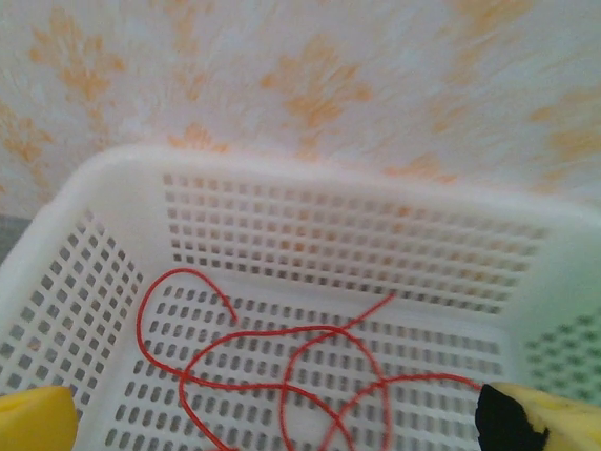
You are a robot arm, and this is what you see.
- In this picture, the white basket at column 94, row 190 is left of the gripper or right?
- Left
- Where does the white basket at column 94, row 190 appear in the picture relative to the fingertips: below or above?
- Above
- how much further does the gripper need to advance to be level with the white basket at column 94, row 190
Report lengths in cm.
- 17.9 cm
